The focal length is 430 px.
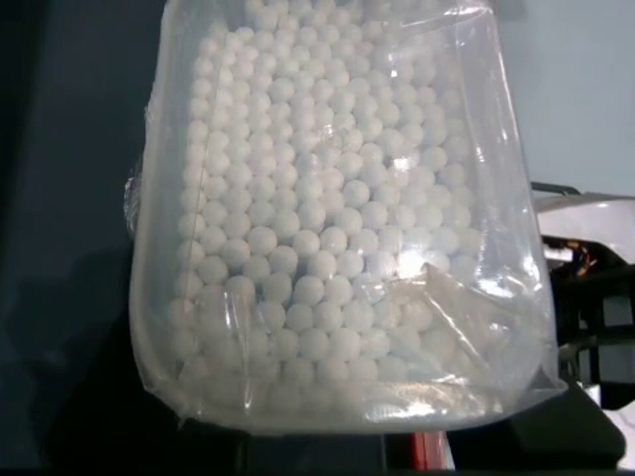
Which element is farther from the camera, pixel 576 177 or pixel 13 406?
pixel 576 177

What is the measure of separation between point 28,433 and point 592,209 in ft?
3.088

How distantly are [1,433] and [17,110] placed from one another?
125 mm

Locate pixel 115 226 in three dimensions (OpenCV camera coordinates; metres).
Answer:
(-0.078, -0.004, 0.160)

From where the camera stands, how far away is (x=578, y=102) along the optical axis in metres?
1.053

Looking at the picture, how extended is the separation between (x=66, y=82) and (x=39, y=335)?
0.105 m

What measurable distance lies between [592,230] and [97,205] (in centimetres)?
88.9

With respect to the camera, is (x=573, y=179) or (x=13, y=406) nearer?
(x=13, y=406)

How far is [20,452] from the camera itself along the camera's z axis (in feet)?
0.449

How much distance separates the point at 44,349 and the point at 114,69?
11.8 centimetres

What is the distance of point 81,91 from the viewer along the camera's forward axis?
0.174 m

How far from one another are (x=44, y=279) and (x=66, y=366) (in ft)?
0.109

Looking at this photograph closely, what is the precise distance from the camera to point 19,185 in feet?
0.526

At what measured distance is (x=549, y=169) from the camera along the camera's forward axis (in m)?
0.928

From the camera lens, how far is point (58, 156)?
165mm

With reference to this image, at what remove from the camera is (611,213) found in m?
0.852

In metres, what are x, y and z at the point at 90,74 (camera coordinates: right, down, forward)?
(-0.096, -0.070, 0.177)

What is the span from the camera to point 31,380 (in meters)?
0.142

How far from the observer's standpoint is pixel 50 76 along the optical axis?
175 millimetres

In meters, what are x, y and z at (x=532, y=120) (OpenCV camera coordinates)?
(0.465, -0.255, 0.999)
